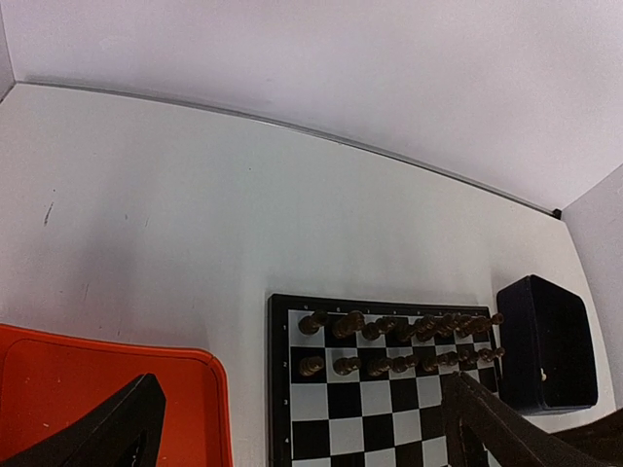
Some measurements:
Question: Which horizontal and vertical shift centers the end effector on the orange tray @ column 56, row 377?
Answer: Left: 7.6 in, down: 3.9 in.

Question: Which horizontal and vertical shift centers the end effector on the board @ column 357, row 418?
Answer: Right: 1.9 in, down: 6.5 in.

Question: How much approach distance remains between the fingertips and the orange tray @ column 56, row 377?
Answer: About 2.5 in.

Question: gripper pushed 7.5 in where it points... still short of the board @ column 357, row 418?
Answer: No.

